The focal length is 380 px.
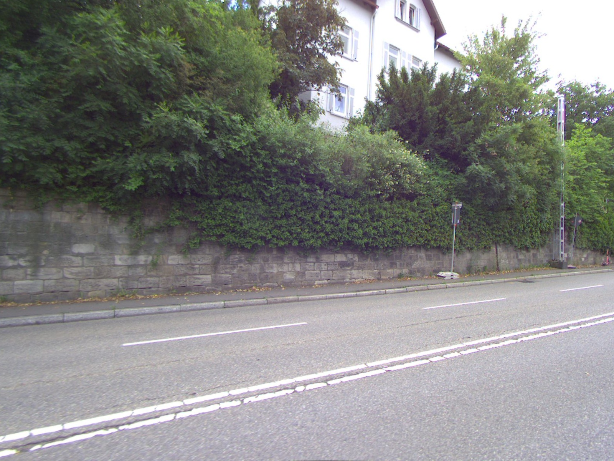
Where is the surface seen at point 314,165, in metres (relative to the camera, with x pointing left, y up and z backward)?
(-0.23, 1.89, -11.55)

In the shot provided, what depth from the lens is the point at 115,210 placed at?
32.2 feet

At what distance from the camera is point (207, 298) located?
965 centimetres

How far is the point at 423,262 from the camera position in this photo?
49.2ft

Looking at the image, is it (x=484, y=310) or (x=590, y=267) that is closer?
(x=484, y=310)

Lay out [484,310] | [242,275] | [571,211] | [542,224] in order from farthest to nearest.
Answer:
[571,211]
[542,224]
[242,275]
[484,310]

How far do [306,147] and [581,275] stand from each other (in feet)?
43.0

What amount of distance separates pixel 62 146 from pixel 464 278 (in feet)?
42.9

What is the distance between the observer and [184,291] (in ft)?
34.2

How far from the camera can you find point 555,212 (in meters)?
19.9

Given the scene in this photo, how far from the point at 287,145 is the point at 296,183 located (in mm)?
1211

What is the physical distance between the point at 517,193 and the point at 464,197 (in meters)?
2.72

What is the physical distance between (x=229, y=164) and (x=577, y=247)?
22689 mm

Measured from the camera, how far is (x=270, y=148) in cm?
1083

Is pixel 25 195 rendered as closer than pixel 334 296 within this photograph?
Yes

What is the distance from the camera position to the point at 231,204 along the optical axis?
35.7 ft

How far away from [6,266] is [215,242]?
15.1 feet

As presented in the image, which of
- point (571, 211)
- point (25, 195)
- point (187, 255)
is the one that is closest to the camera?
point (25, 195)

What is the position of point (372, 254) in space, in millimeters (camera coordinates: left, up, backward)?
(-2386, -856, -13728)

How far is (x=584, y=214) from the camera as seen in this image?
22.7 meters

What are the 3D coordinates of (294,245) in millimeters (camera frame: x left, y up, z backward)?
(374, -463, -12144)

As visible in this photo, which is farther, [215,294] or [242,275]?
[242,275]

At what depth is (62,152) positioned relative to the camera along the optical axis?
8.97m
